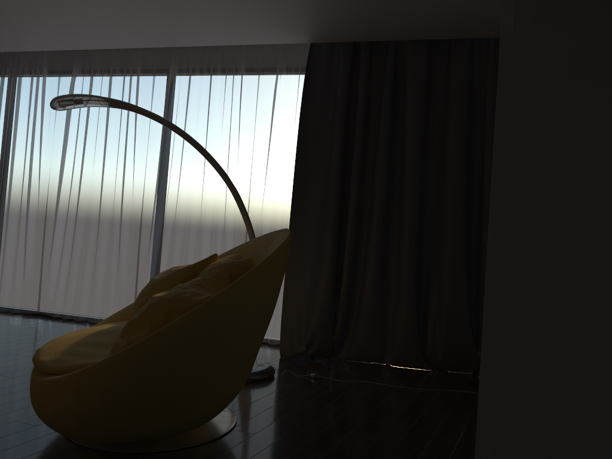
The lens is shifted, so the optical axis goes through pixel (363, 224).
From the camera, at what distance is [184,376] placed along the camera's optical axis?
1999mm

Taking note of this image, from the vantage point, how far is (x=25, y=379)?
3.15 metres

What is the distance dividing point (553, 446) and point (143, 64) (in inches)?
211

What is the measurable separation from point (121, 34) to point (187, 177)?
1.31m

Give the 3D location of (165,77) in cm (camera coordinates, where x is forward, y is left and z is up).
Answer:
(503, 189, 140)

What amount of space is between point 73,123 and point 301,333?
10.6 feet

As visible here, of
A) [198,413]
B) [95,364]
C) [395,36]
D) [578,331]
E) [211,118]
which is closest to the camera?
[578,331]

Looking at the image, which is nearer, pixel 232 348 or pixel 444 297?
pixel 232 348

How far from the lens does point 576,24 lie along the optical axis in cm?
66

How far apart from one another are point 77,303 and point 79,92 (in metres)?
2.09

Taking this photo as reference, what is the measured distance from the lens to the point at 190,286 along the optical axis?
7.38 feet

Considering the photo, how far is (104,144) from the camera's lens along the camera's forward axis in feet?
16.7

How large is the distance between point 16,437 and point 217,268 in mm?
1111

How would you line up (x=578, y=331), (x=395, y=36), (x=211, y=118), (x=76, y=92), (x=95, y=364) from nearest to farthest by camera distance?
1. (x=578, y=331)
2. (x=95, y=364)
3. (x=395, y=36)
4. (x=211, y=118)
5. (x=76, y=92)

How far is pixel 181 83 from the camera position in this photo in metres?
4.96

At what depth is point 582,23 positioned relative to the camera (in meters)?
0.66

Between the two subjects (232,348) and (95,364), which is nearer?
(95,364)

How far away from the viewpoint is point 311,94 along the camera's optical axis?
169 inches

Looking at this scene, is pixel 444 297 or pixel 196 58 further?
pixel 196 58

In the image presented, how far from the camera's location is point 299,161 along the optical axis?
14.0 ft

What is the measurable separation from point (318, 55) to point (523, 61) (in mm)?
3858

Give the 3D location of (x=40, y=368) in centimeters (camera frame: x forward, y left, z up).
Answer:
(213, 131, -58)

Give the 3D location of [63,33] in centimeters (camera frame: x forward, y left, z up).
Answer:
(431, 247, 157)
